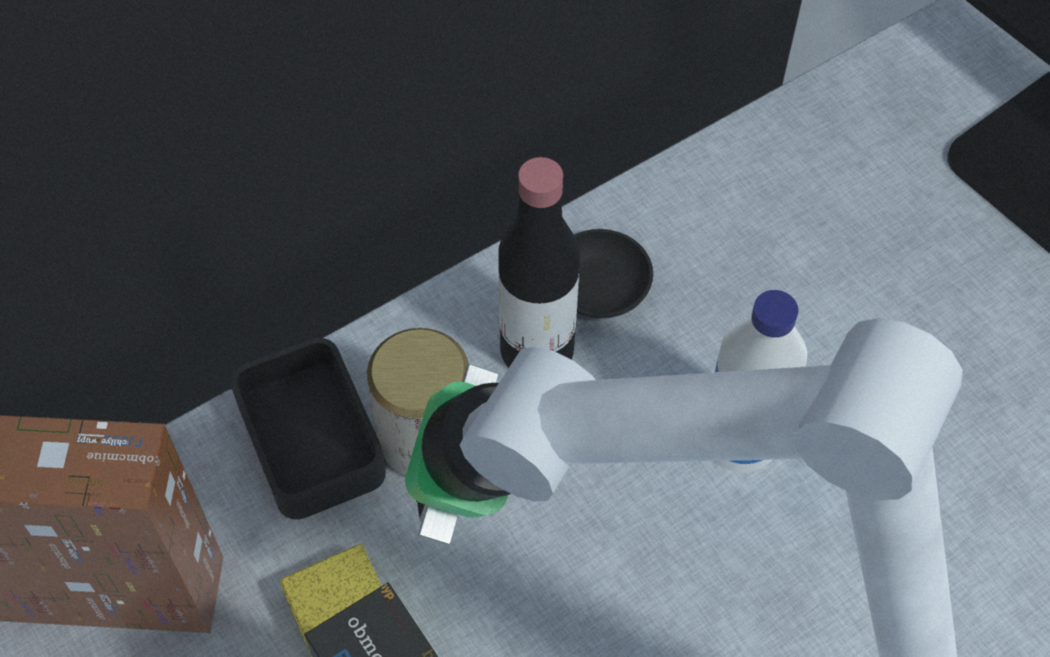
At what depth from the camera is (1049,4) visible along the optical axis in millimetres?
1204

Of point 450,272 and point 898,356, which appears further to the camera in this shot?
point 450,272

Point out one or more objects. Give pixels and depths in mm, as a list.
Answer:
- bottle (538, 268): 1057 mm

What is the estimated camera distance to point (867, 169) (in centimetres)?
129.5

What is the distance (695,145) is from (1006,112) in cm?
27.8

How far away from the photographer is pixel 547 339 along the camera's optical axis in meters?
1.133

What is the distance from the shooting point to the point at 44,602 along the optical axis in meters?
1.040

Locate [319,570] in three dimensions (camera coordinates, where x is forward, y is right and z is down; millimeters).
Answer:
(1071, -148, 174)

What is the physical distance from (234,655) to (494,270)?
379mm

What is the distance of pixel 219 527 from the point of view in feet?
3.672

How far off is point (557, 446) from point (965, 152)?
695mm

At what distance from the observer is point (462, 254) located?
6.404 ft

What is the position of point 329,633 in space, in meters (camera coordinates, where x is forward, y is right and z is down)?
(0.873, -0.115, 0.179)

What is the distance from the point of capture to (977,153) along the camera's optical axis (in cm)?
129.2

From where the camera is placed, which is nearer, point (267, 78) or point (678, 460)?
point (678, 460)

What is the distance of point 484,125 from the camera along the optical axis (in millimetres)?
1757

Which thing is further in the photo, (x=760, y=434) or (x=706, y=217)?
(x=706, y=217)

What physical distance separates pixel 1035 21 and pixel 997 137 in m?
0.114
